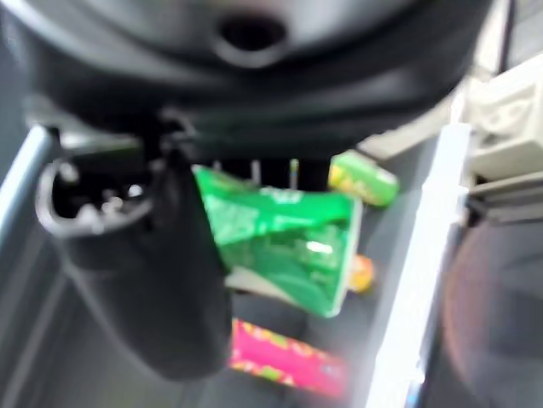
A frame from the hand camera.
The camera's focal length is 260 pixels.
Operator: Is it the surface at 45,20 or the surface at 128,329 that's closer to the camera?
Robot: The surface at 45,20
Operator: For the surface at 240,148 and the surface at 44,83, which is farther from the camera?
Robot: The surface at 240,148
Operator: Tell me the distance from the viewpoint to the surface at 227,268.
Robot: Around 8.2 cm
Operator: Tell me if the surface at 289,253 is nearer to the camera than 18 cm. Answer yes or no.
Robot: Yes
Operator: depth of the surface at 193,147
Robot: Around 6.5 cm
